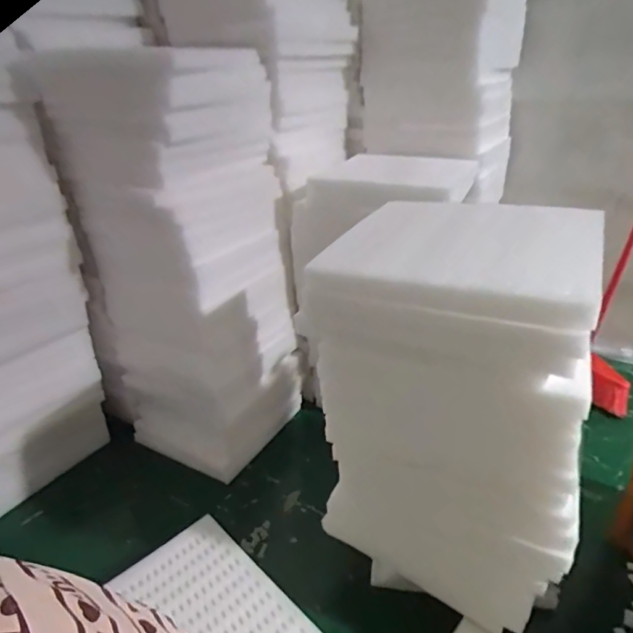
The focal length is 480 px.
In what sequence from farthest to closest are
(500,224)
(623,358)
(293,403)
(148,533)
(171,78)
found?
1. (623,358)
2. (293,403)
3. (148,533)
4. (171,78)
5. (500,224)

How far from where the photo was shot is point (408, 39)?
1.24 m

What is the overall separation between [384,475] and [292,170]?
766mm

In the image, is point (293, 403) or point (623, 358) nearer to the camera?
point (293, 403)

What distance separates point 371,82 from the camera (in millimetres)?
1331

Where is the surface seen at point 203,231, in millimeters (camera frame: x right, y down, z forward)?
(-238, -179, 1015)

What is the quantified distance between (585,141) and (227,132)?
3.705 ft

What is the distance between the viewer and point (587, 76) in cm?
139.1

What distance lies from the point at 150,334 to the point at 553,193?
1323mm

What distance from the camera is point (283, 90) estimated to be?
114.0cm

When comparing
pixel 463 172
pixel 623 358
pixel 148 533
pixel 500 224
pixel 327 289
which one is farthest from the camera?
pixel 623 358

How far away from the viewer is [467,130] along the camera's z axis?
4.456 ft

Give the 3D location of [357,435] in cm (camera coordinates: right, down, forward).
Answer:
(6.2, 18.1, 73.2)

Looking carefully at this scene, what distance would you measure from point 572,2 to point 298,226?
96.4 cm

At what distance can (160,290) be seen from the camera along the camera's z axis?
1118mm

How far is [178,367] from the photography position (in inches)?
48.12

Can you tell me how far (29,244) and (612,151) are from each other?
164.6cm

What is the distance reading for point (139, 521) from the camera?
1119 millimetres

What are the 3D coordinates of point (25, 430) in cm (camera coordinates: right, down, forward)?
(-64.0, 25.0, 106.1)

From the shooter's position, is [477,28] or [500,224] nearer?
[500,224]

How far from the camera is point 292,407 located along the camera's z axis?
1375mm

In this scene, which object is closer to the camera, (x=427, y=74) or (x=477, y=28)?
(x=477, y=28)

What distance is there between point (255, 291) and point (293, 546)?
1.916 feet
